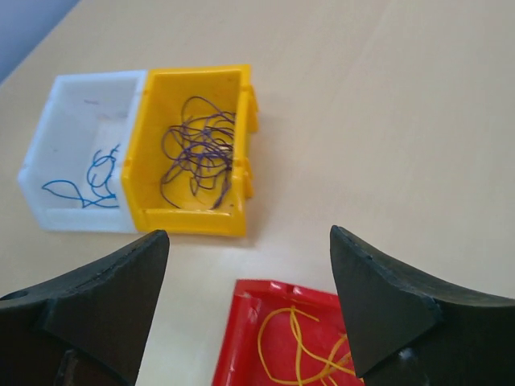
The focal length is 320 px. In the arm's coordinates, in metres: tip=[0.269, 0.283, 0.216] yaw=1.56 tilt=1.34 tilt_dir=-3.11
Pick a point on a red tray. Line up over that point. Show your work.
Red tray: at (256, 297)
Going straight down, the gripper lands at: (277, 284)
Offset right in the image ~ -0.023 m
Offset up in the image ~ -0.003 m
Image right, in the arm's axes = (cos(yaw), sin(yaw)) = (cos(1.56), sin(1.56)) = (0.011, 1.000)
Image up, in the arm's axes = (-sin(yaw), cos(yaw)) = (-1.000, 0.011)
Move = offset right * image right + offset up * image up = -0.023 * (0.011, 1.000) + (-0.003) * (-1.000, 0.011) = (0.003, -0.023) m
Target = tip + move = (0.269, 0.283) + (0.003, -0.023) = (0.272, 0.260) m
Length of the move = sqrt(0.003**2 + (-0.023)**2) = 0.023 m
Lined up already (within 0.02 m)? 0.023 >= 0.02, so no
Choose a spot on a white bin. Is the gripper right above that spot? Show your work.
White bin: at (88, 117)
Going straight down, the gripper lands at: (277, 284)
Offset right in the image ~ -0.247 m
Offset up in the image ~ 0.231 m
Image right, in the arm's axes = (cos(yaw), sin(yaw)) = (cos(1.56), sin(1.56)) = (0.011, 1.000)
Image up, in the arm's axes = (-sin(yaw), cos(yaw)) = (-1.000, 0.011)
Move = offset right * image right + offset up * image up = -0.247 * (0.011, 1.000) + 0.231 * (-1.000, 0.011) = (-0.234, -0.244) m
Target = tip + move = (0.269, 0.283) + (-0.234, -0.244) = (0.035, 0.039) m
Length of the move = sqrt((-0.234)**2 + (-0.244)**2) = 0.338 m
Lined up (within 0.02 m)? 0.338 >= 0.02, so no
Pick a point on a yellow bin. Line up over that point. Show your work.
Yellow bin: at (224, 84)
Going straight down, the gripper lands at: (277, 284)
Offset right in the image ~ -0.053 m
Offset up in the image ~ 0.223 m
Image right, in the arm's axes = (cos(yaw), sin(yaw)) = (cos(1.56), sin(1.56)) = (0.011, 1.000)
Image up, in the arm's axes = (-sin(yaw), cos(yaw)) = (-1.000, 0.011)
Move = offset right * image right + offset up * image up = -0.053 * (0.011, 1.000) + 0.223 * (-1.000, 0.011) = (-0.224, -0.051) m
Target = tip + move = (0.269, 0.283) + (-0.224, -0.051) = (0.045, 0.232) m
Length of the move = sqrt((-0.224)**2 + (-0.051)**2) = 0.230 m
Lined up already (within 0.02 m)? 0.230 >= 0.02, so no
